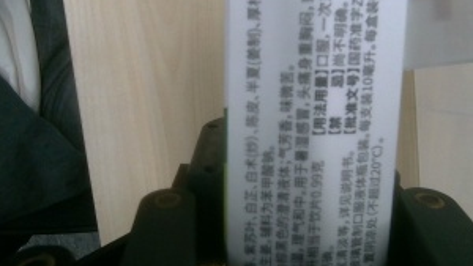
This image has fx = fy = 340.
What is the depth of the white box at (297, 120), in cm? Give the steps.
Real size ≈ 3.2 cm
Edge pixels: (226, 120), (398, 121)
Size in pixels = sqrt((398 - 226)^2 + (121 - 120)^2) = 172 px
Depth = focal length * real size / size in pixels = 340 * 3.2 / 172 = 6.3 cm
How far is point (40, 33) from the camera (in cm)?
30.3
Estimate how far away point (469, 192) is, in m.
0.244
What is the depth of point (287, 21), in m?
0.059
